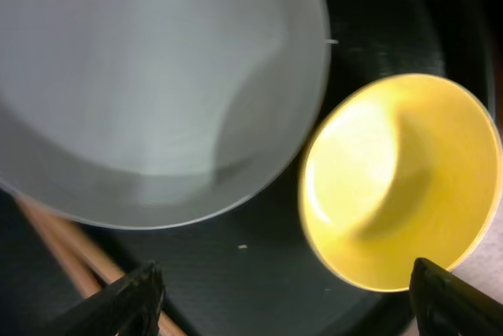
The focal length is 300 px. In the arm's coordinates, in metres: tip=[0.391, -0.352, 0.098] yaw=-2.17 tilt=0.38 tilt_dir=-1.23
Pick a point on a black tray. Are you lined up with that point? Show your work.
Black tray: pixel (254, 290)
Going straight down, the gripper lands at: (251, 199)
Gap right in the picture ≈ 0.001 m
Gap up in the picture ≈ -0.064 m
Picture right, in the arm's axes = (cos(yaw), sin(yaw)) = (cos(-2.17), sin(-2.17)) = (-0.564, -0.826)
Picture up, in the arm's axes = (-sin(yaw), cos(yaw)) = (0.826, -0.564)
Move = gap right * picture right + gap up * picture up = 0.001 * (-0.564, -0.826) + (-0.064) * (0.826, -0.564) = (-0.053, 0.035) m
Goal = tip + move = (0.391, -0.352) + (-0.053, 0.035) = (0.338, -0.317) m
Distance to move = sqrt((-0.053)^2 + 0.035^2) = 0.064 m
Lined up (within 0.02 m)? 0.064 >= 0.02, so no
